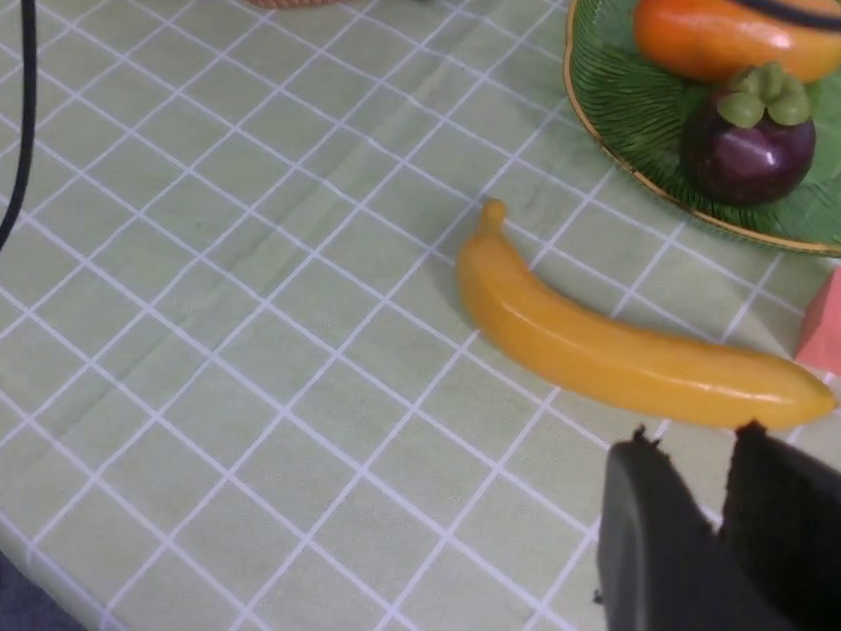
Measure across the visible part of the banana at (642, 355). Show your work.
True size ≈ 16.1 cm
Edge pixels: (458, 255), (771, 426)
Size in pixels = √((771 - 458)² + (426 - 255)²) = 357 px
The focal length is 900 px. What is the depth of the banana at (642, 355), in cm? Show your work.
Depth = focal length · true size / size in pixels = 900 · 16.1 / 357 = 40.6 cm
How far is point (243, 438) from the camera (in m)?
0.43
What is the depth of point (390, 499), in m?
0.41
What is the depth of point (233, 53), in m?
0.57
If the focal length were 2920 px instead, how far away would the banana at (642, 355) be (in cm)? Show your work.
Depth = focal length · true size / size in pixels = 2920 · 16.1 / 357 = 131.7 cm
